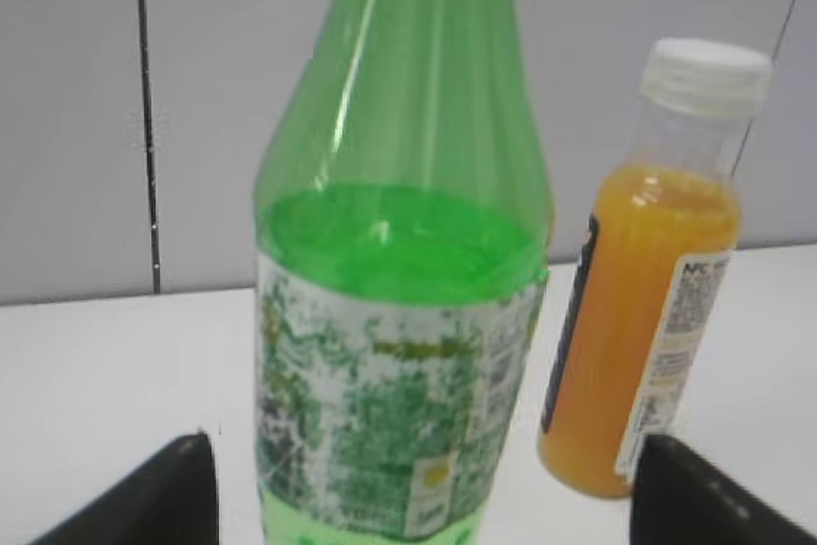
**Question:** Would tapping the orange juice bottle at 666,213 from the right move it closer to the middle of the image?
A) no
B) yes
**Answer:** B)

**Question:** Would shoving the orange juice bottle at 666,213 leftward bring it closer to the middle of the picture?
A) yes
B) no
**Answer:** A)

